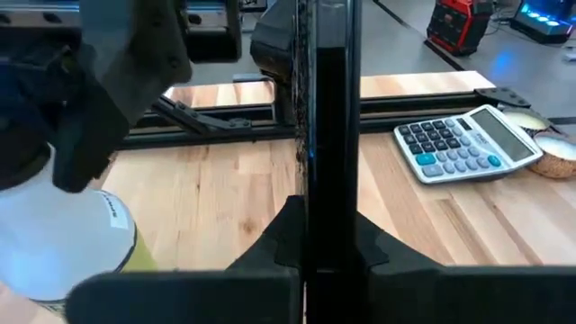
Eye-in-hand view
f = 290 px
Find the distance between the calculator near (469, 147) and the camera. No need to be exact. About 0.38 metres
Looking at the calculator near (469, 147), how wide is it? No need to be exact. About 0.15 metres
